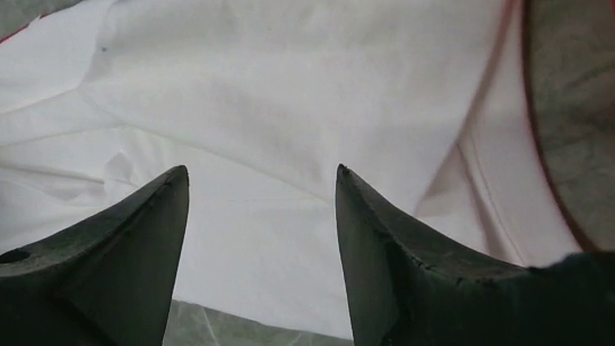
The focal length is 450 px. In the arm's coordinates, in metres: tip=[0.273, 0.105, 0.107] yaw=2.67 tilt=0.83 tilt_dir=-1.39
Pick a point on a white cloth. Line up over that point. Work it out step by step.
White cloth: at (336, 26)
Going straight down, the gripper lands at: (372, 120)
Offset right in the picture ~ -0.020 m
Offset up in the picture ~ 0.047 m
Picture right, in the arm's axes = (cos(yaw), sin(yaw)) = (cos(2.67), sin(2.67)) = (-0.891, 0.454)
Picture up, in the arm's axes = (-sin(yaw), cos(yaw)) = (-0.454, -0.891)
Move = offset right * picture right + offset up * picture up = -0.020 * (-0.891, 0.454) + 0.047 * (-0.454, -0.891) = (-0.004, -0.051) m
Goal = tip + move = (0.273, 0.105) + (-0.004, -0.051) = (0.269, 0.054) m
Length of the move = sqrt((-0.004)**2 + (-0.051)**2) = 0.051 m
Lined up to begin with (within 0.02 m)? 0.051 >= 0.02, so no
